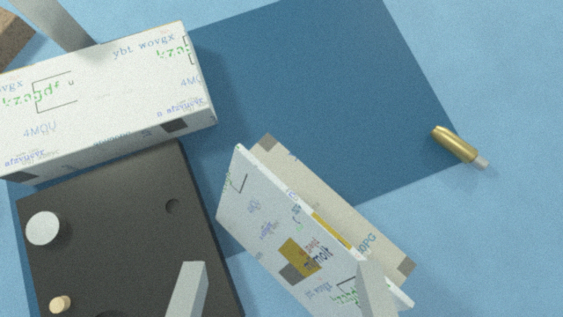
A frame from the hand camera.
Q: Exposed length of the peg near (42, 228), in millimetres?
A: Roughly 9 mm
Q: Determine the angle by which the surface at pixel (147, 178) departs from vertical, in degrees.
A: Roughly 90 deg
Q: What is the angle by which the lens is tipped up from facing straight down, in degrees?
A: Roughly 14 deg
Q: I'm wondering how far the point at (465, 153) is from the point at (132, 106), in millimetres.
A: Roughly 280 mm
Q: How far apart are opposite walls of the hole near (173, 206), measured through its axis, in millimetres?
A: Roughly 12 mm
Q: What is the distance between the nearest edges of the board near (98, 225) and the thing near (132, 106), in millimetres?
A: Roughly 7 mm
